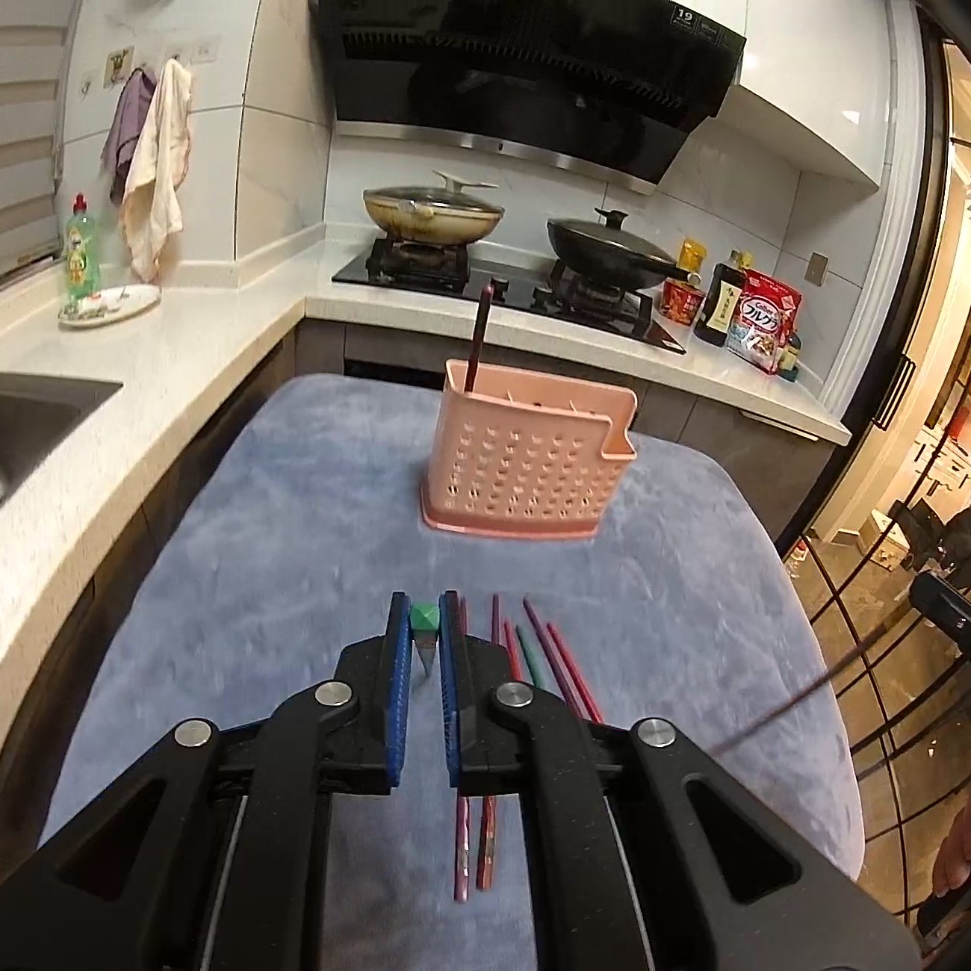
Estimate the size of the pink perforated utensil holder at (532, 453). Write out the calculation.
True span: about 15.8 cm
Edges: (516, 537), (545, 374)
Span in pixels = sqrt((545 - 516)^2 + (537 - 374)^2) = 166 px
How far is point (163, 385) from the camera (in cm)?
46.2
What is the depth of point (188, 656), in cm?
28.9
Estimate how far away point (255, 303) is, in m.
0.700
